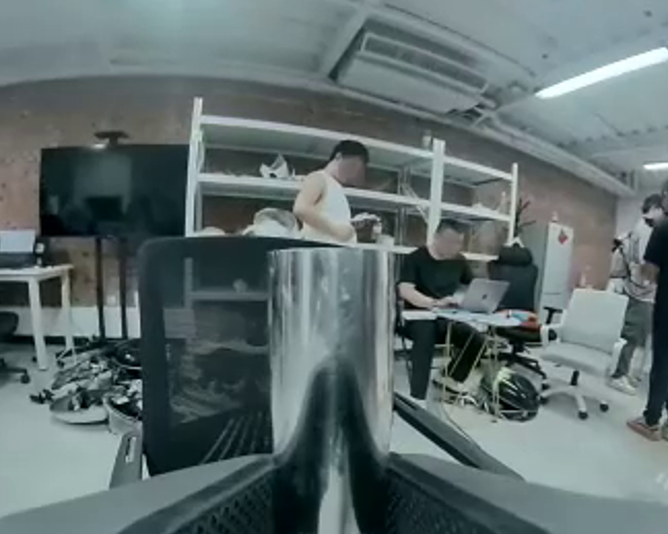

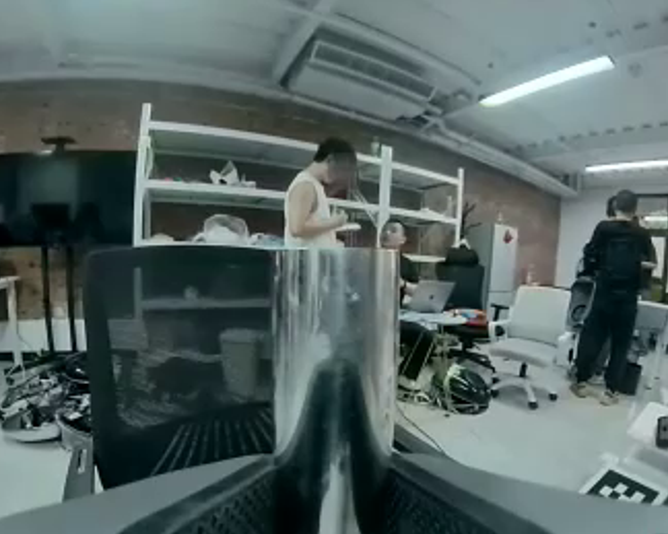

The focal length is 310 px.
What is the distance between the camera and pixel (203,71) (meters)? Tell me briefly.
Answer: The distance between the lens and pixel (203,71) is 2.75 m.
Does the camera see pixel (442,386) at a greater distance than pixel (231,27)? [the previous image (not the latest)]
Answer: no
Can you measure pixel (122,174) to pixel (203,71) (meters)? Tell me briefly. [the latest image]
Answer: The vector from pixel (122,174) to pixel (203,71) has a length of 1.37 m.
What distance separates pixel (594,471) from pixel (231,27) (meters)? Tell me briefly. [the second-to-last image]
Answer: The straight-line distance between pixel (594,471) and pixel (231,27) is 4.35 m.
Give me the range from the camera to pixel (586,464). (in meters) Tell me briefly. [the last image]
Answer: In camera coordinates, pixel (586,464) has a depth of 1.33 m.
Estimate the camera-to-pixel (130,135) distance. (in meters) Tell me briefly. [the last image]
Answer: Pixel (130,135) appears at a camera distance of 2.57 m.
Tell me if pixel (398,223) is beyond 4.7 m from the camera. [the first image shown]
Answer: no
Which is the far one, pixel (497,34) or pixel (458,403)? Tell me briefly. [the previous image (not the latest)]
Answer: Measured from the camera, the farther of pixel (497,34) and pixel (458,403) is pixel (497,34).
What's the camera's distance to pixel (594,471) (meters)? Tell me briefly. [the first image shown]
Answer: Measured from the camera, pixel (594,471) is 1.23 m away.
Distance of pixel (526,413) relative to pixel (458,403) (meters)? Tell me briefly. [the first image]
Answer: Going straight from pixel (458,403) to pixel (526,413) covers 0.49 m.
